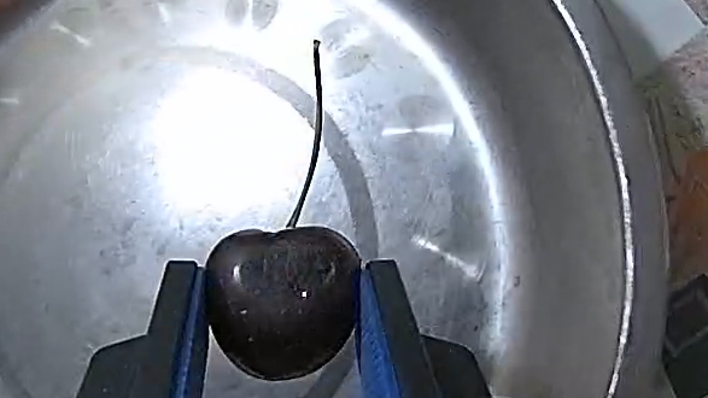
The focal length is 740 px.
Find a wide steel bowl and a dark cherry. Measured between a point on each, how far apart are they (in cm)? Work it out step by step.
Wide steel bowl: at (71, 88), depth ≈ 20.8 cm
Dark cherry: at (279, 296), depth ≈ 11.4 cm
Difference across the image ≈ 6.8 cm
Depth difference = 20.8 - 11.4 = 9.4 cm
Total distance = √(difference across the image² + depth difference²) = √(6.8² + 9.4²) = 11.6 cm
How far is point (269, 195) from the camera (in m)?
0.180
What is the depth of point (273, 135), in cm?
18.5
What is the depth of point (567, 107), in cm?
14.3
